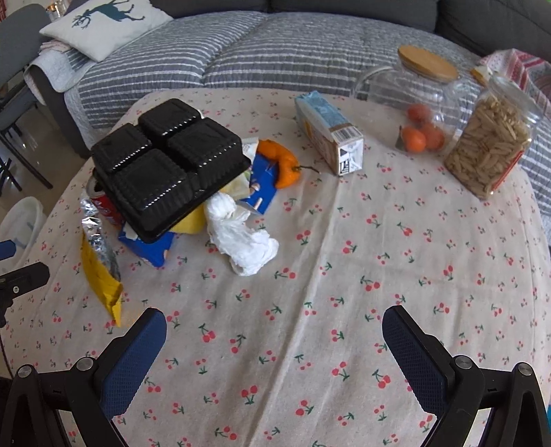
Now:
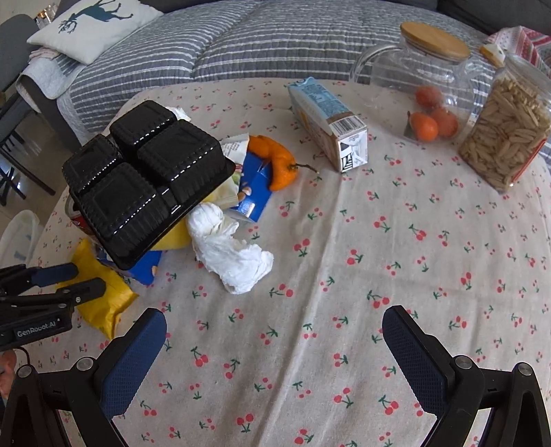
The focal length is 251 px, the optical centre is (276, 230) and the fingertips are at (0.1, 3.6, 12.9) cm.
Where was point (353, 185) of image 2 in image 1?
[349, 187]
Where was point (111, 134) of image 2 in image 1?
[139, 125]
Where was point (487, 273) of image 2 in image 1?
[468, 267]
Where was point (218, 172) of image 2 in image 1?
[237, 165]
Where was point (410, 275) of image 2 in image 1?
[398, 265]
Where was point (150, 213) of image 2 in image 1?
[179, 193]
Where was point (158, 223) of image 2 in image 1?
[184, 203]
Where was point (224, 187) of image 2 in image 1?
[236, 181]
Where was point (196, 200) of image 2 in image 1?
[216, 188]
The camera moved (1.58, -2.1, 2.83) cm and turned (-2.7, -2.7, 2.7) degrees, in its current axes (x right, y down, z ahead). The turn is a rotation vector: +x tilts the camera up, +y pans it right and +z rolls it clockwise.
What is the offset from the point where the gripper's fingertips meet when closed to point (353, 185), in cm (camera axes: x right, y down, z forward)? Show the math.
Match in image 1: (349, 187)
Lens distortion: small
Corrected for the turn = (349, 187) rotated by (2.7, 2.7, -2.7) degrees = (360, 170)
Disparity in y = 170 - 185 = -15 px
Pixels from centre = 170 - 230 = -60 px
Depth = (focal length * move down - pixels from centre * move ahead) / disparity = (251 * (-2.1) - (-60) * 2.83) / (-15) = (-527.1 - (-169.8)) / (-15) = -357.3 / (-15) = 23.8 cm
Right of the camera ≈ 7.6 cm
Down from the camera ≈ -4.5 cm
From the fingertips = (right, down, depth) - fingertips = (7.6, -4.5, 23.8) - (0.1, 3.6, 12.9) = (7.5, -8.1, 10.9) cm
Between the fingers? no
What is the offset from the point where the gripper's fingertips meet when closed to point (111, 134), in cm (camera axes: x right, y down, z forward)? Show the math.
Match in image 1: (139, 125)
Lens distortion: too large to triangulate
Depth ≈ 16.2 cm
Right of the camera ≈ -13.6 cm
Down from the camera ≈ -7.9 cm
From the fingertips = (right, down, depth) - fingertips = (-13.6, -7.9, 16.2) - (0.1, 3.6, 12.9) = (-13.7, -11.5, 3.3) cm
Between the fingers? no
